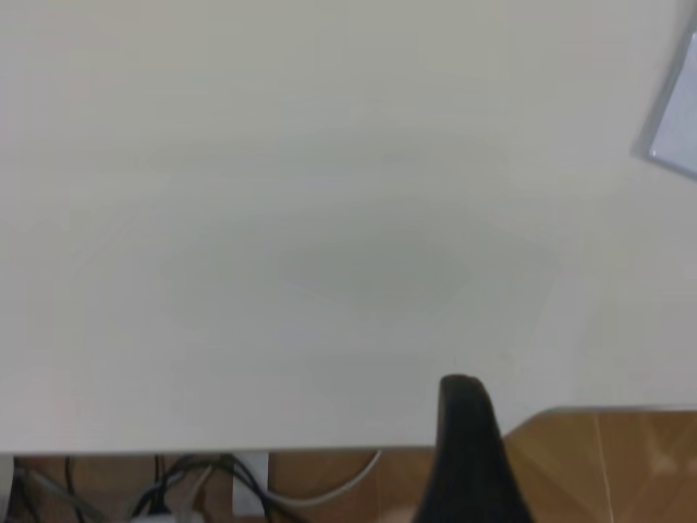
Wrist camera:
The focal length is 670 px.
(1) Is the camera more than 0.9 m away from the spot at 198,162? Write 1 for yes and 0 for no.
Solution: 0
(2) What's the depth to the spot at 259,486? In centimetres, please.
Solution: 113.3 cm
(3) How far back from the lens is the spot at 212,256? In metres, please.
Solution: 0.493 m
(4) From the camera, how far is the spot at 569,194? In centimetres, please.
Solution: 51.4 cm
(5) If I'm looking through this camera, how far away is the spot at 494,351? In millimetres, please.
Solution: 468 mm
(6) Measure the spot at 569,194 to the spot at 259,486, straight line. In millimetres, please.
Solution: 818 mm
